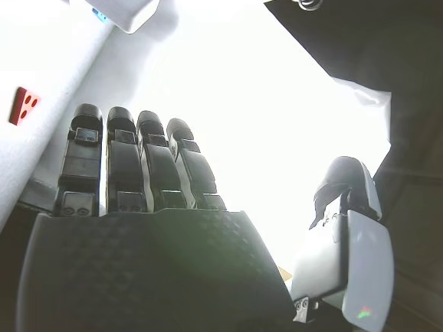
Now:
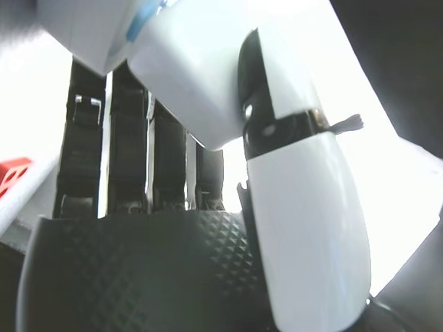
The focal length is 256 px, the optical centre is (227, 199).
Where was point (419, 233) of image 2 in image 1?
[373, 160]
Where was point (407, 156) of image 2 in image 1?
[342, 91]
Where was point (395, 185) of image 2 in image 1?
[339, 119]
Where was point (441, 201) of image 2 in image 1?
[385, 129]
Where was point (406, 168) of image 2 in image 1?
[345, 102]
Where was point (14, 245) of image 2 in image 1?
[30, 202]
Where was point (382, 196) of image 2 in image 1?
[331, 130]
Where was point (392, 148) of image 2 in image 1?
[327, 86]
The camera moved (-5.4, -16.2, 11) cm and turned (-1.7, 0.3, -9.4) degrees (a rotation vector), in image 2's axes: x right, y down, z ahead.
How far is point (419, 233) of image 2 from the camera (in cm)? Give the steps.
In image 1: (373, 160)
Lens distortion: too large to triangulate
Estimated depth ≈ 68.5 cm
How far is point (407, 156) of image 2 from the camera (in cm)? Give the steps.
In image 1: (342, 91)
Lens distortion: small
With the camera's turn undone = (342, 91) rotated by (1.7, -0.3, 9.4) degrees = (359, 103)
Disparity in y = 103 - 156 = -53 px
Pixels from centre = 103 - 199 = -96 px
Depth = (focal length × move down - pixels from centre × move ahead) / disparity = (256 × (-16.2) - (-96) × 11) / (-53) = (-4147.2 - (-1056)) / (-53) = -3091.2 / (-53) = 58.3 cm
